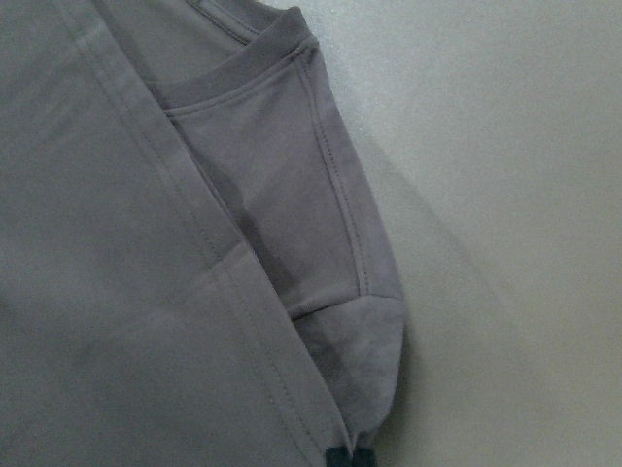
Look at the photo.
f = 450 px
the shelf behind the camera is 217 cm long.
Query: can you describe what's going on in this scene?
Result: a grey shirt is lying folded over on a plain, pale surface, with its collar near the top and a sleeve showing at the side. the lighting is dim, and a small dark tip, probably part of the gripper, pokes in at the bottom edge.
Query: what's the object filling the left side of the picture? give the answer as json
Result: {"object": "grey t-shirt"}
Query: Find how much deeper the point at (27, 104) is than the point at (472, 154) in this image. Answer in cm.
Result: 5.3 centimetres
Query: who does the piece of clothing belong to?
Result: i can't tell who owns it from a photo.
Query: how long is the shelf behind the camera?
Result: 217 cm
